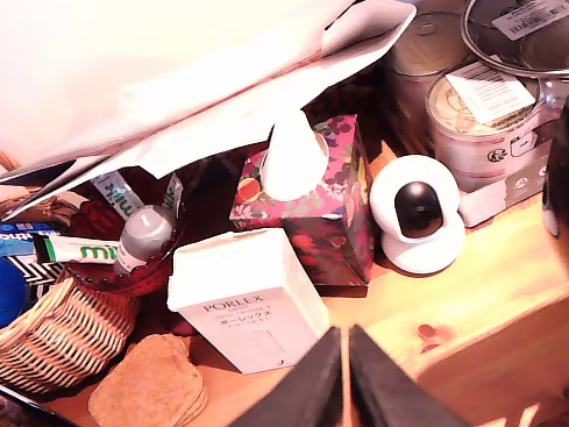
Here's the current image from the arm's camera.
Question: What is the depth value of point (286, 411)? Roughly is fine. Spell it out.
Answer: Nine centimetres

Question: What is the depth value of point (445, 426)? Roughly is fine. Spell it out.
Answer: Eight centimetres

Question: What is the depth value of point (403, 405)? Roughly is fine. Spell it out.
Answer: Nine centimetres

